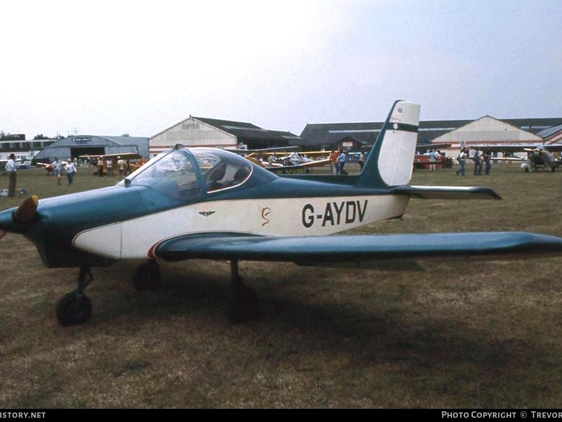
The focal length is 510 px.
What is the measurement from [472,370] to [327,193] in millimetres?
2956

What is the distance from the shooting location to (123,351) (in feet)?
13.3

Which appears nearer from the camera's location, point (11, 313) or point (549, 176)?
point (11, 313)

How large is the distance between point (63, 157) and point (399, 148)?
2638 inches

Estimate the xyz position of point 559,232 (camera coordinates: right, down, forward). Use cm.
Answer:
(492, 38, 899)

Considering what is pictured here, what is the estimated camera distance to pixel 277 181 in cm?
573

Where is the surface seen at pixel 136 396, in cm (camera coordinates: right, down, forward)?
(-92, 118, 328)

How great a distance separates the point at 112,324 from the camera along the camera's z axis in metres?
4.72

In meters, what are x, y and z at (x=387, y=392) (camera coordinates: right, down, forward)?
(0.68, 1.15, 3.25)

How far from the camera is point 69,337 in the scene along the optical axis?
4.39 metres

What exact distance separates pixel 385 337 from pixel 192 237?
1987 mm

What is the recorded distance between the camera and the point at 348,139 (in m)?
70.7

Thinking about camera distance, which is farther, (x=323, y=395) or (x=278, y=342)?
(x=278, y=342)

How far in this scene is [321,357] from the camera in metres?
3.84

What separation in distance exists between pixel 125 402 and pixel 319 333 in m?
1.73

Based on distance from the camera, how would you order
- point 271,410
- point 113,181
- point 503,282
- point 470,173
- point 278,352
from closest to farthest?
point 271,410 < point 278,352 < point 503,282 < point 113,181 < point 470,173

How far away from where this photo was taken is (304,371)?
3610 mm

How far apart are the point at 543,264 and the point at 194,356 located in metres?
4.78

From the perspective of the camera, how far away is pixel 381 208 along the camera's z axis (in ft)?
22.5

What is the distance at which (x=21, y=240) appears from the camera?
31.3 ft

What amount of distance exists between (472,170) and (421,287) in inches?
1282

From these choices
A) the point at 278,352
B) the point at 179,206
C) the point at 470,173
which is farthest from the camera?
the point at 470,173

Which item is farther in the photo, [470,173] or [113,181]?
[470,173]
